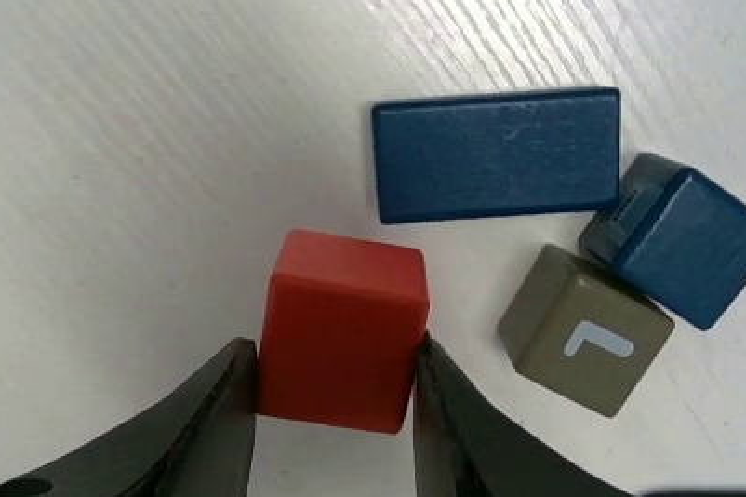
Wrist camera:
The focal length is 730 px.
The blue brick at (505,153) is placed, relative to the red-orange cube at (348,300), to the right in this shot.
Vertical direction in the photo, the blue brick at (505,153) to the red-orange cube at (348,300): down.
